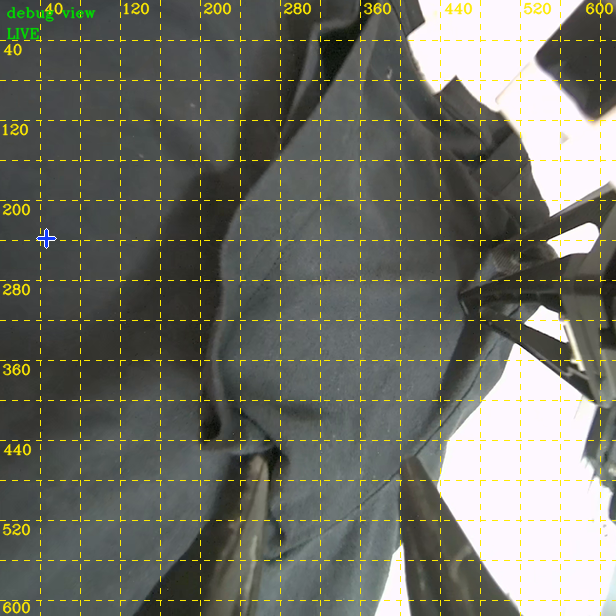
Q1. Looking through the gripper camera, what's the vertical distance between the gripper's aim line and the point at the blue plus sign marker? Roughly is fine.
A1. 4 cm up

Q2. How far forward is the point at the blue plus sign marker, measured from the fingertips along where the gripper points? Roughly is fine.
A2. About 5 cm

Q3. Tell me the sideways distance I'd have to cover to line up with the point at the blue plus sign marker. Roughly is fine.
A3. 9 cm to the left

